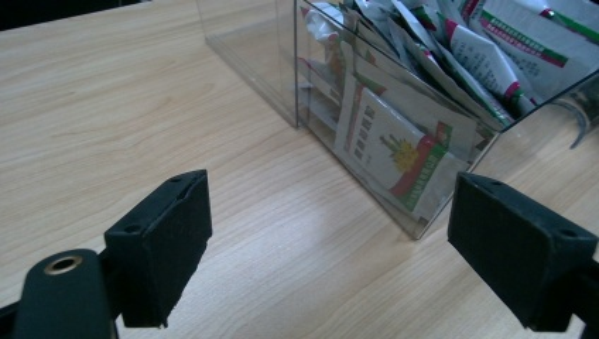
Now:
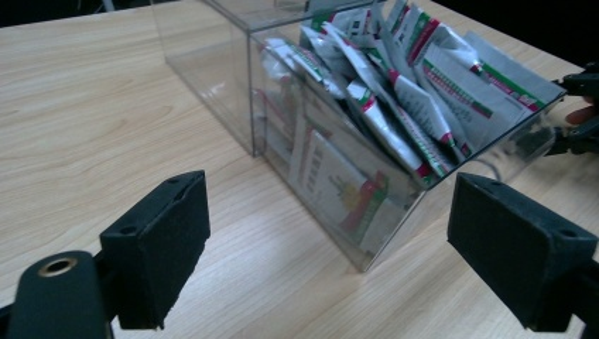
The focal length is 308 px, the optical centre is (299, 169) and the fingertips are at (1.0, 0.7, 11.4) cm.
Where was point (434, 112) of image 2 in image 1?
[499, 61]
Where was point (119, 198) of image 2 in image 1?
[168, 168]
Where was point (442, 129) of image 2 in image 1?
[509, 78]
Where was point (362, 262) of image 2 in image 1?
[414, 229]
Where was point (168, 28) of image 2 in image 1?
[210, 11]
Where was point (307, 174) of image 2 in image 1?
[355, 138]
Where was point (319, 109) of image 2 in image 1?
[372, 62]
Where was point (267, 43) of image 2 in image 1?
[313, 5]
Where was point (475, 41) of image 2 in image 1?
out of view
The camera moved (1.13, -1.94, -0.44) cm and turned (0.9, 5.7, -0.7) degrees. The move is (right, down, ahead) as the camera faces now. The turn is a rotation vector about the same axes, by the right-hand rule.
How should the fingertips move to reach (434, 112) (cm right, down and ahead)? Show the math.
In image 1: (499, 61)
Lens distortion: small
Corrected for the turn = (499, 61) rotated by (-0.9, -5.7, 0.7) degrees = (458, 74)
Shift in y = 74 − 112 = -38 px
Pixels from centre = 74 − 169 = -95 px
Depth = (focal length × move down − pixels from centre × move ahead) / shift = (308 × (-1.94) − (-95) × (-0.44)) / (-38) = (-597.52 − 41.8) / (-38) = -639.32 / (-38) = 16.8 cm
Right of the camera = (x − centre x) × depth / focal length = (434 − 299) × 16.8 / 308 = 7.4 cm
Down from the camera = (y − centre y) × depth / focal length = (112 − 169) × 16.8 / 308 = -3.1 cm
From the fingertips = (right, down, depth) − fingertips = (7.4, -3.1, 16.8) − (1.0, 0.7, 11.4) = (6.4, -3.8, 5.4) cm
Would closing now pinch that exact spot? no
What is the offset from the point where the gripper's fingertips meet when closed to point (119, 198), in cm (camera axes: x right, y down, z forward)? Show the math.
In image 1: (168, 168)
Lens distortion: small
Corrected for the turn = (168, 168) rotated by (-0.9, -5.7, 0.7) degrees = (130, 171)
Shift in y = 171 − 198 = -27 px
Pixels from centre = 171 − 169 = 2 px
Depth = (focal length × move down − pixels from centre × move ahead) / shift = (308 × (-1.94) − 2 × (-0.44)) / (-27) = (-597.52 − (-0.88)) / (-27) = -596.64 / (-27) = 22.1 cm
Right of the camera ≈ -13.1 cm
Down from the camera ≈ 2.1 cm
From the fingertips = (right, down, depth) − fingertips = (-13.1, 2.1, 22.1) − (1.0, 0.7, 11.4) = (-14.1, 1.4, 10.7) cm
Would closing now pinch that exact spot? no
